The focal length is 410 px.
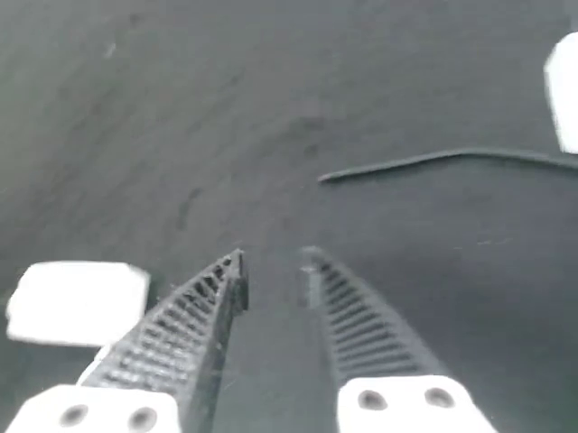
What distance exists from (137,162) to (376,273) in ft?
0.42

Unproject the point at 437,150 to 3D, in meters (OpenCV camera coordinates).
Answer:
(0.068, -0.027, 0.183)

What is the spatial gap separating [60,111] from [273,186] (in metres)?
0.13

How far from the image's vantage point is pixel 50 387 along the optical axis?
0.17 m

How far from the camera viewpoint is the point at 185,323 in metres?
0.10

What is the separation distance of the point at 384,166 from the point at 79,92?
170 millimetres

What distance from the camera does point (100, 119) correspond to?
219mm

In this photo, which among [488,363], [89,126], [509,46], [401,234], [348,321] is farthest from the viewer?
[89,126]

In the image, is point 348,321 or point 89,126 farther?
point 89,126

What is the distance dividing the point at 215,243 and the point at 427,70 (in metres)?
0.13

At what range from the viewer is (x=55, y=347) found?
17.8 cm

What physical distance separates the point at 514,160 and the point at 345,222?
0.08 m

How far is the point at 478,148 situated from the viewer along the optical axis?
18.0cm

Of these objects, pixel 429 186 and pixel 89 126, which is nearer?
pixel 429 186

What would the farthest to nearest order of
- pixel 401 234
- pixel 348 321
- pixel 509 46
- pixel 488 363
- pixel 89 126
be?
pixel 89 126 > pixel 509 46 > pixel 401 234 > pixel 488 363 > pixel 348 321

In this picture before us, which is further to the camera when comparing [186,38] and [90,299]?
[186,38]

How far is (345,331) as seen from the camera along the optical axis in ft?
0.32

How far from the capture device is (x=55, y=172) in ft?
0.69

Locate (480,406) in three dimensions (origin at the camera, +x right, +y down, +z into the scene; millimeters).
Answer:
(69, 69, 144)

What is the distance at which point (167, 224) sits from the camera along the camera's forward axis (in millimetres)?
191

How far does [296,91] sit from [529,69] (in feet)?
0.36

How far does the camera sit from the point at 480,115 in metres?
0.19

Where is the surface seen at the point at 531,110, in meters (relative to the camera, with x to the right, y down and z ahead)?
(0.110, -0.045, 0.183)
